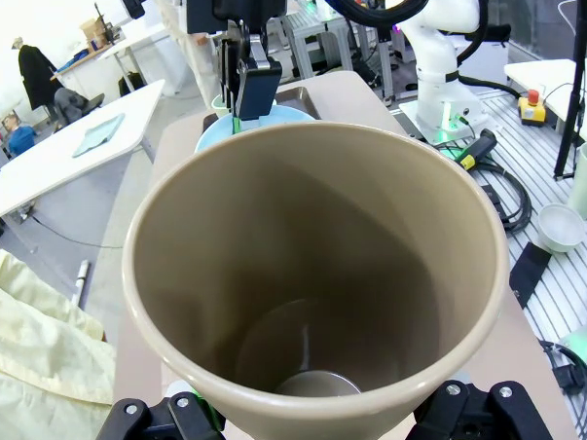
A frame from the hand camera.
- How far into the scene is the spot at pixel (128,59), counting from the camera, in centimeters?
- 345cm
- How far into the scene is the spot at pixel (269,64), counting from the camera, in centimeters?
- 25cm
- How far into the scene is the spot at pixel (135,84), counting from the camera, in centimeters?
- 366cm
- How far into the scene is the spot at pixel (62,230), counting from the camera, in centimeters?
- 248cm
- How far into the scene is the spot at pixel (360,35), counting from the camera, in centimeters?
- 224cm
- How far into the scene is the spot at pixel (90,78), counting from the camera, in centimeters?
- 358cm
